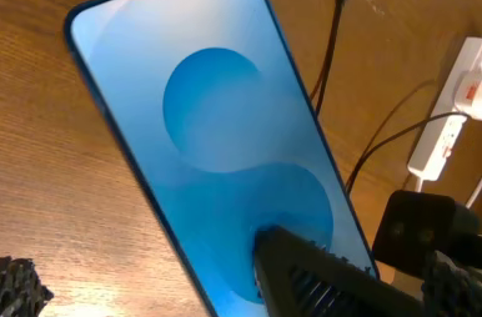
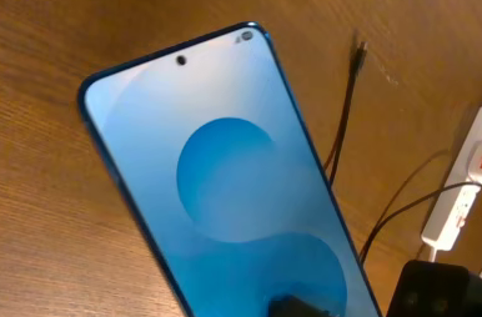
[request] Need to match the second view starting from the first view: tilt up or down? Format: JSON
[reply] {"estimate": "up"}
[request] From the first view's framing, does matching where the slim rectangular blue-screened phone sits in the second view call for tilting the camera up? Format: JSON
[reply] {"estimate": "yes"}
